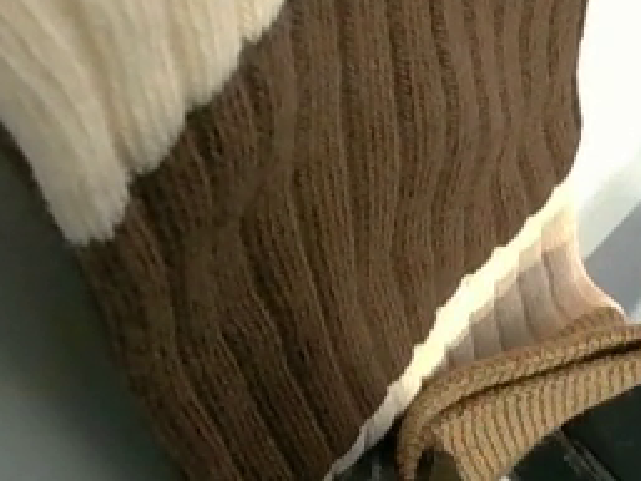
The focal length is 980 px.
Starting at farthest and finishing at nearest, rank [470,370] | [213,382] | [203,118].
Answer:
1. [470,370]
2. [213,382]
3. [203,118]

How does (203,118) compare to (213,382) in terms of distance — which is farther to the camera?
(213,382)

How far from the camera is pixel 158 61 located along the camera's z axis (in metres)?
0.069

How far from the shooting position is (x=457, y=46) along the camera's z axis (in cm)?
10.0

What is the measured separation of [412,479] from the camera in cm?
12.4

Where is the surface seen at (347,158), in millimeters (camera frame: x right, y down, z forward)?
(3, -8, 95)

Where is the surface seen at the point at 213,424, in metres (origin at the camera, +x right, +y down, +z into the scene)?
(-0.011, 0.019, 0.102)

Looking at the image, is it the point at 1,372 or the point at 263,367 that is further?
the point at 263,367

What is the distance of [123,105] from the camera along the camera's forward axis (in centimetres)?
6.9

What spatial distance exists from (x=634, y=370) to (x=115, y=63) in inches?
4.42

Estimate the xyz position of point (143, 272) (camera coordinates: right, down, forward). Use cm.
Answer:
(-1.4, 0.3, 8.1)

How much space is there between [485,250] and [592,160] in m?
0.056

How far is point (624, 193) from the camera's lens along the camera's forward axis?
0.203 metres

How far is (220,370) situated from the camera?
0.323ft

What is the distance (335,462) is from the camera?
12.3cm

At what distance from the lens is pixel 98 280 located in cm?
8.0

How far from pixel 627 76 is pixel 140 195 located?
0.120 m

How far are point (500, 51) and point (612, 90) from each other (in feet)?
0.227

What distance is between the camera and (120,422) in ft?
0.327

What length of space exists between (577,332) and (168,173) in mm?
93

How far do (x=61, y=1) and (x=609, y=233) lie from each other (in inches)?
6.60

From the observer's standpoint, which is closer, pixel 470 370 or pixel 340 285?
pixel 340 285

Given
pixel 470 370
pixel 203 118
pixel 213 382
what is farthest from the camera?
pixel 470 370
